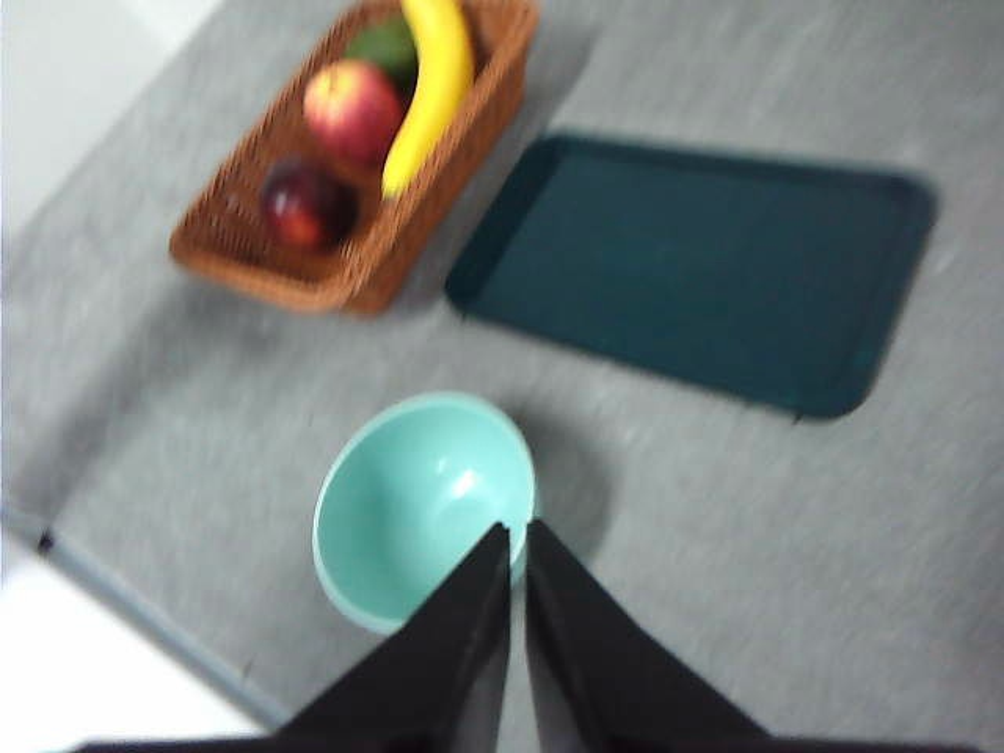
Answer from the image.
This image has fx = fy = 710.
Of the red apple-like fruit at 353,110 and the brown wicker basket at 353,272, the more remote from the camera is the red apple-like fruit.
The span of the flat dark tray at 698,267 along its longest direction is 27 centimetres.
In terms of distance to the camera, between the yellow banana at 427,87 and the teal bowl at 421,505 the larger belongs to the yellow banana.
